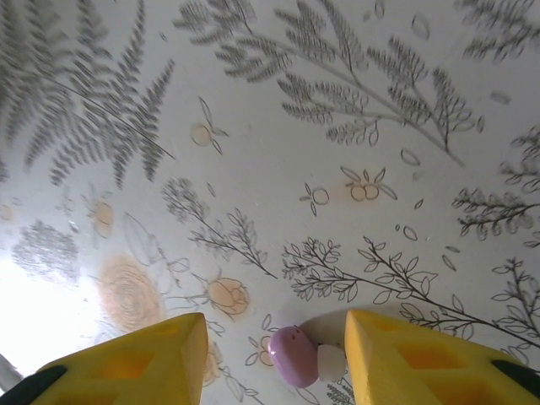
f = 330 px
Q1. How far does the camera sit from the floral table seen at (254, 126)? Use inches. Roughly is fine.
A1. That's 5 in.

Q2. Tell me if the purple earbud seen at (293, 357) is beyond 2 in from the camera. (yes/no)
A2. Yes.

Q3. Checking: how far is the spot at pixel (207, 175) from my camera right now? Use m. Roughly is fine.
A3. The camera is 0.13 m from the spot at pixel (207, 175).

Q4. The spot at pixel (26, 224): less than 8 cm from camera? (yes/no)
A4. No.

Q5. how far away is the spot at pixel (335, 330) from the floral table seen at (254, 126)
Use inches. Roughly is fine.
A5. About 3 in, straight-line.

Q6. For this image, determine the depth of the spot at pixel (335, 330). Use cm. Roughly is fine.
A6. 12 cm or so.

